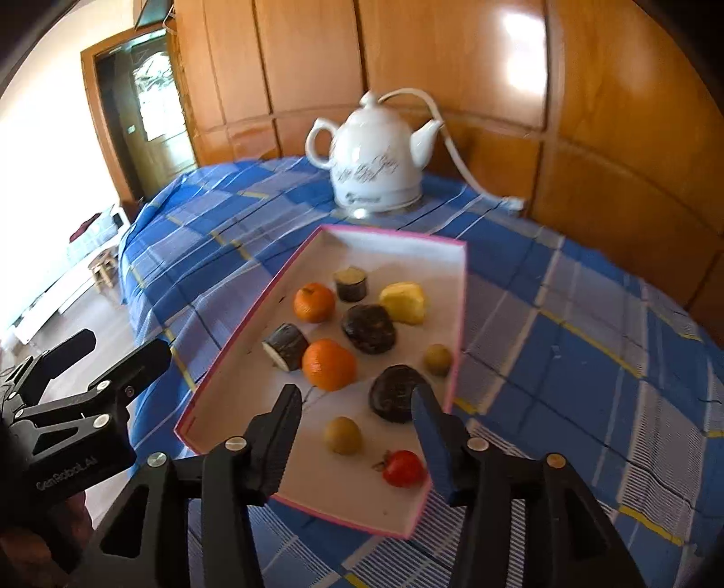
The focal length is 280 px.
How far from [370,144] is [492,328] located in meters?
0.300

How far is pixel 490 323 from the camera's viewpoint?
26.3cm

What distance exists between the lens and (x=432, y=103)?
0.364m

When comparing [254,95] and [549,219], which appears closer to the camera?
[549,219]

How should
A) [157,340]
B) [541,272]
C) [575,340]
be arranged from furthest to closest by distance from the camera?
1. [541,272]
2. [575,340]
3. [157,340]

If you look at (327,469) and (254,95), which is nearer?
(327,469)

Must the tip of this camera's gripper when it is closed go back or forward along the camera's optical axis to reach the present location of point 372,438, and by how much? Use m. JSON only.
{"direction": "forward", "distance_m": 0.064}

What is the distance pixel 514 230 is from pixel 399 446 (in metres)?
0.371

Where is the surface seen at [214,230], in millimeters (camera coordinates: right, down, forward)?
(-254, -153, 437)

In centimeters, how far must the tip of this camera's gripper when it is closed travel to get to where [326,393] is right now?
10.1

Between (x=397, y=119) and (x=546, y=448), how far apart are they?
458 millimetres

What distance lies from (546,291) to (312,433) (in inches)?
12.15

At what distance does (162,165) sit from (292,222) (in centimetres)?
424.8

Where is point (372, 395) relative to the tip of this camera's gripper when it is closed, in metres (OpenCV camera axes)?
(0.010, 0.020, 0.065)

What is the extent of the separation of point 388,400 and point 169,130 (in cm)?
465.1

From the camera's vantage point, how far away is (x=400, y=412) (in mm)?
186

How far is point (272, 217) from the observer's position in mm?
452

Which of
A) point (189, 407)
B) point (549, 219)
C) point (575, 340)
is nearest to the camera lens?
point (189, 407)

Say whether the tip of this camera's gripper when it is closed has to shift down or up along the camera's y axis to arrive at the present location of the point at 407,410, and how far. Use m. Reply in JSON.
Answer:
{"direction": "down", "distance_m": 0.030}

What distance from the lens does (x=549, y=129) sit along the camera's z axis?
11.55 inches

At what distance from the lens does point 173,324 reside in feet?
0.996

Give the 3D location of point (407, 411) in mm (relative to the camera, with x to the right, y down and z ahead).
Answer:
(36, 67, 186)

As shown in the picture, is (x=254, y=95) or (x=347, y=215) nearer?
(x=347, y=215)

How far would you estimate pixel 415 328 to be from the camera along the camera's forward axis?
261 millimetres

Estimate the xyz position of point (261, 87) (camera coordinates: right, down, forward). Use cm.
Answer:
(-30.2, -72.9, 62.1)

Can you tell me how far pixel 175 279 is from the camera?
36.9 cm

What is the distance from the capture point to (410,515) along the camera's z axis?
0.146 m
